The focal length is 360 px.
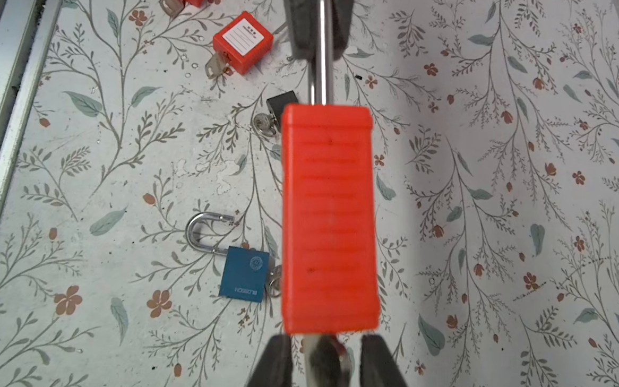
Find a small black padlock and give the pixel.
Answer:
(280,104)

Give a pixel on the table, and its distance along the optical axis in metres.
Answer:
(539,173), 0.396 metres

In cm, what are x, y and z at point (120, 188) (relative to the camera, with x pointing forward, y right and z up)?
(30.7, -15.6, 0.6)

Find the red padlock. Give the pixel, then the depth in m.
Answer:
(329,217), 0.078 m

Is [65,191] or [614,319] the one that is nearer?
[65,191]

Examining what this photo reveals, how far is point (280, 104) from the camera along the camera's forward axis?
1.110 ft

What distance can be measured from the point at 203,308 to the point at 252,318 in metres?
0.040

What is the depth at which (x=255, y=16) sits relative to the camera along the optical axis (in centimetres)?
36.3

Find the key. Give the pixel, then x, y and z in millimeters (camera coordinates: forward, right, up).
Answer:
[329, 372], at (90, 5, -39)

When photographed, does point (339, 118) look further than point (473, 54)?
No

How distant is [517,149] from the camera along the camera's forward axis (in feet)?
1.303

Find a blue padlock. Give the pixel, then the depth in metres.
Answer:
[245,273], 0.300 metres

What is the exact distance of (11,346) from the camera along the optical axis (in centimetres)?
27.5

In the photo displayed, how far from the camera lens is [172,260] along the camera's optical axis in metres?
0.305

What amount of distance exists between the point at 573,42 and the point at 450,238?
33.7 centimetres

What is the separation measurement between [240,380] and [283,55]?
0.911 ft

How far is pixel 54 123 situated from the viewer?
1.007 ft

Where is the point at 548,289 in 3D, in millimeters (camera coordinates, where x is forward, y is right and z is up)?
(370, 248, -91)

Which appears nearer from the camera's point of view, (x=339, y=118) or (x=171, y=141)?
(x=339, y=118)

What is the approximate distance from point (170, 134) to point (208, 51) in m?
0.087

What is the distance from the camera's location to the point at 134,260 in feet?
0.982

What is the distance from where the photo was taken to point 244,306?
30.9 centimetres
